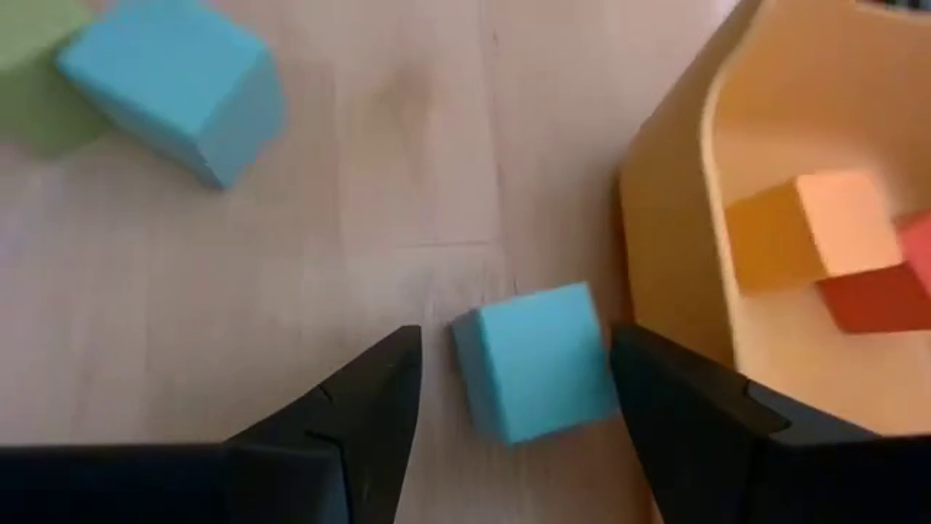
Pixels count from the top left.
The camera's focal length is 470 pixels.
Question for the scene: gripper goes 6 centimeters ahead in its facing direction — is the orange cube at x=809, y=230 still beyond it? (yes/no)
no

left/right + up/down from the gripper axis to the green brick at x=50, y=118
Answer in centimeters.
Move the gripper 10.5 centimeters to the left and 5.0 centimeters up.

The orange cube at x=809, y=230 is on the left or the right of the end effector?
Right!

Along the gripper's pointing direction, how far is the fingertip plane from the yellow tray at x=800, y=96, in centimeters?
5.8 centimeters or so.

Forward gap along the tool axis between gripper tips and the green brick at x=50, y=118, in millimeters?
15 millimeters or so.

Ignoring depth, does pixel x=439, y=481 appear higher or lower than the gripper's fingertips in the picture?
Pixel x=439, y=481 is lower in the picture.

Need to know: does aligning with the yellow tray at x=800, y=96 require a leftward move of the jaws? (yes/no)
no

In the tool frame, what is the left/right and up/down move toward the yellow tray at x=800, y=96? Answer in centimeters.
To line the gripper up with the yellow tray at x=800, y=96 in its own frame, it should move 9.2 centimeters to the right and 5.4 centimeters up.

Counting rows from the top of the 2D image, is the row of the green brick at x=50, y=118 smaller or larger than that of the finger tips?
The row number is smaller for the green brick at x=50, y=118.

